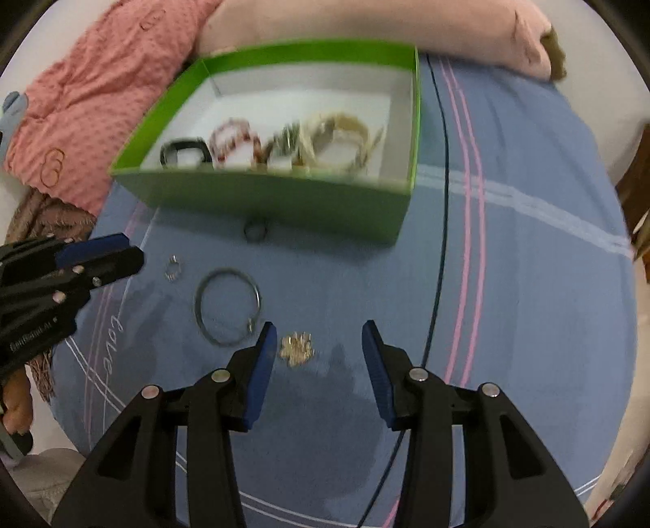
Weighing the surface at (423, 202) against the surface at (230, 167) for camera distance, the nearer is the surface at (230, 167).
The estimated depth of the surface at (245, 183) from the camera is fifteen centimetres.
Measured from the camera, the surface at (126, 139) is twenty-six centimetres away.
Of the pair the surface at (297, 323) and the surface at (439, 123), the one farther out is the surface at (439, 123).
